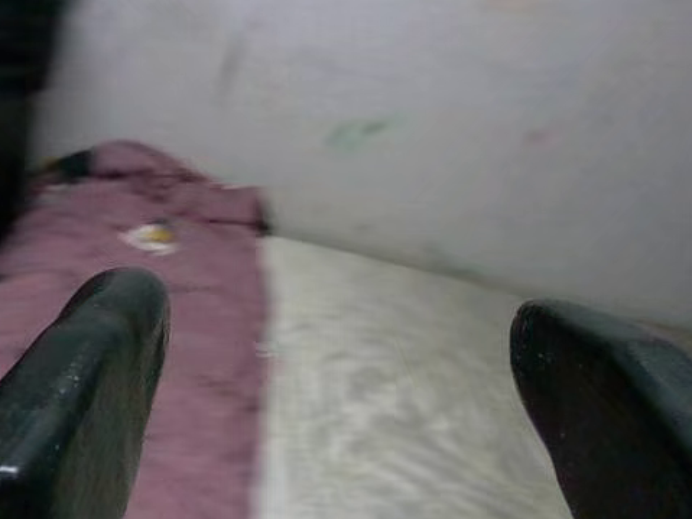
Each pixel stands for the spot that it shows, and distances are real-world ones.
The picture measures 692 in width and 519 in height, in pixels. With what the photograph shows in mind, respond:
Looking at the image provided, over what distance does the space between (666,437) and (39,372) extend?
6.9cm

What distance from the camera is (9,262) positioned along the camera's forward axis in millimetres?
871

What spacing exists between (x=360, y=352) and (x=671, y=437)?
935 millimetres

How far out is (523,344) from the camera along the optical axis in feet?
0.333

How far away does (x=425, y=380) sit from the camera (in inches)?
38.14

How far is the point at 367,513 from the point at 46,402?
2.176ft

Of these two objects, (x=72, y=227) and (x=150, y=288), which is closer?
(x=150, y=288)

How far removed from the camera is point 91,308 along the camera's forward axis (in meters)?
0.079

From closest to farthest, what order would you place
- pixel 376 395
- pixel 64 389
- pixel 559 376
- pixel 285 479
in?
pixel 64 389 → pixel 559 376 → pixel 285 479 → pixel 376 395

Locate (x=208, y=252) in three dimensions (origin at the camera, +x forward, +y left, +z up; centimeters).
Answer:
(108.2, 25.8, 1.4)

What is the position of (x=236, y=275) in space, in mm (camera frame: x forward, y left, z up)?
(1035, 198, -28)

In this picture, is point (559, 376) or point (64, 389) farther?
point (559, 376)

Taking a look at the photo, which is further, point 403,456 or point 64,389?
point 403,456

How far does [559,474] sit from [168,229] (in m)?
1.072

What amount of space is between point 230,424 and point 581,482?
0.657 meters

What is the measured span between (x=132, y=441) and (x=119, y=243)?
0.977 meters

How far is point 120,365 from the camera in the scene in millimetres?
73

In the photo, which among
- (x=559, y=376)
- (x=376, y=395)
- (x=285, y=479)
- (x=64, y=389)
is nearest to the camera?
(x=64, y=389)

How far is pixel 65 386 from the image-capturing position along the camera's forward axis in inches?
2.45

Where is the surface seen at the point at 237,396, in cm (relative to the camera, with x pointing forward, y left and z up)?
(75.0, 14.2, -17.7)

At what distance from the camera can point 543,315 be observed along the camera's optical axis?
93mm

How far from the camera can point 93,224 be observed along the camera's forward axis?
102.1 centimetres

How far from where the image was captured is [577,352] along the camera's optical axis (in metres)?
0.082
